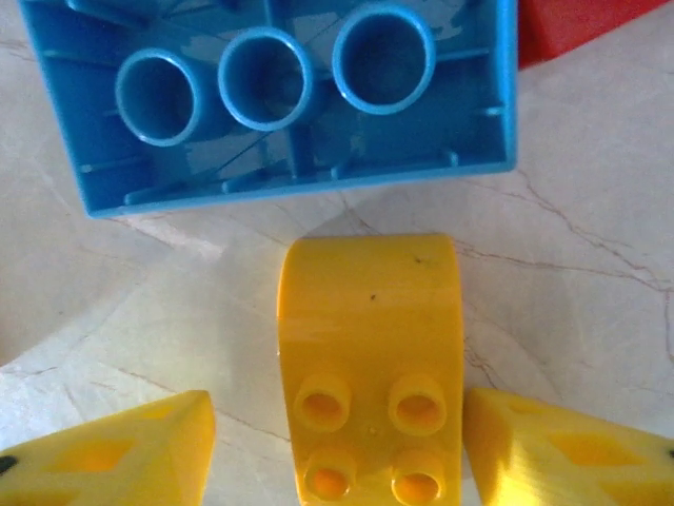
**From the camera's point of view, how much farther is the point at (63, 187) than the yellow brick @ (369, 336)?**
0.021 metres

**If I drew a straight line from the point at (647, 289) to the yellow brick @ (369, 336), how long would it be?**
0.055 metres

**What's the z-distance of the point at (74, 345) from the camera?**
0.103 metres

